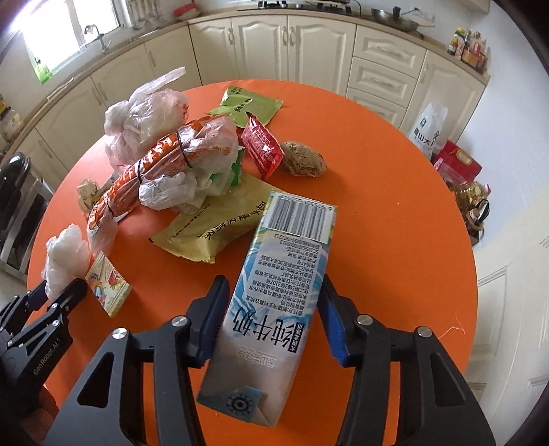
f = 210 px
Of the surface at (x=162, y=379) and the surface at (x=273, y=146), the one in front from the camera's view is the surface at (x=162, y=379).
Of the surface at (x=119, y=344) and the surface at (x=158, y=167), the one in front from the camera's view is the surface at (x=119, y=344).
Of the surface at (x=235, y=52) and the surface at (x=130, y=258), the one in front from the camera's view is the surface at (x=130, y=258).
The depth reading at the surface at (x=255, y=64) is 118.1 centimeters.
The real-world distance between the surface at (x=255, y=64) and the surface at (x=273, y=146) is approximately 149.5 centimeters.
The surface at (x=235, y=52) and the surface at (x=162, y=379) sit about 170.2 centimeters from each other.
